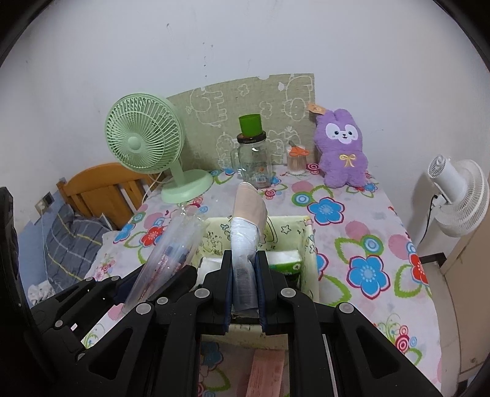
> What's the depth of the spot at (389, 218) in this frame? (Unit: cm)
Approx. 31.9 cm.
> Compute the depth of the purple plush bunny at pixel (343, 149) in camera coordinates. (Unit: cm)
Approx. 39.8 cm.
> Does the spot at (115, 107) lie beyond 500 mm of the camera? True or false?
False.
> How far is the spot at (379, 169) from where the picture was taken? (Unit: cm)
Approx. 51.9 cm.
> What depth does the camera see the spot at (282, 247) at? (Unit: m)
Approx. 0.269 m.
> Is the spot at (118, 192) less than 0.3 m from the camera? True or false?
False.
